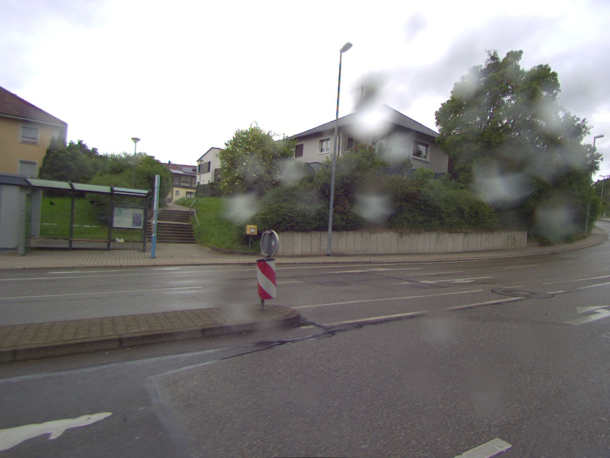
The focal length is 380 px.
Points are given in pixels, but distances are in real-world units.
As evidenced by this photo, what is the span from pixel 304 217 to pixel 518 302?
12.5 metres

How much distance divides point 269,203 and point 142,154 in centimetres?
1631

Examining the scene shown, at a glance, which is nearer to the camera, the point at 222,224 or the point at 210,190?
the point at 222,224

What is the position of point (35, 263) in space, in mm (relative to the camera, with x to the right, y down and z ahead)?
(-9175, 1130, 12982)

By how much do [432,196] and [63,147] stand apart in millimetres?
27090

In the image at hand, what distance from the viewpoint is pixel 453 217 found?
24.1m

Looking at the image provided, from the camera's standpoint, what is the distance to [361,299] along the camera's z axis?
7.69 m

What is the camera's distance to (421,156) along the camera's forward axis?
1336 inches

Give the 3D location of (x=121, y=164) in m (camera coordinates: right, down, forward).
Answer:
(-13.31, -4.49, 27.63)

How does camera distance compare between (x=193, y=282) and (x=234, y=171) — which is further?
(x=234, y=171)

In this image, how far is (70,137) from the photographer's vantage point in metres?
31.8

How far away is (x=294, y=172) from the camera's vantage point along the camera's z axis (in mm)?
21795

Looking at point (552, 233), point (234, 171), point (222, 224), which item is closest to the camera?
point (234, 171)

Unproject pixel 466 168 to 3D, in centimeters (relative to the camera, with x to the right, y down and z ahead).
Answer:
(1163, -417, 2689)

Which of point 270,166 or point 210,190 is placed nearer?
point 270,166

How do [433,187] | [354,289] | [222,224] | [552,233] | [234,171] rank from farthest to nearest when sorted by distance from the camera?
[552,233] > [433,187] > [222,224] > [234,171] > [354,289]

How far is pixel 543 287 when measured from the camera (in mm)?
9824

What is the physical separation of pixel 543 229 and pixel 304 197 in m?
23.2

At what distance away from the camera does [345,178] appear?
2024cm

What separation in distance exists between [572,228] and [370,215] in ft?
92.1

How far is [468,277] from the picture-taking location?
38.0 feet

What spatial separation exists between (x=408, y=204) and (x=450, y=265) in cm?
726

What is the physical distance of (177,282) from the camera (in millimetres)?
9611
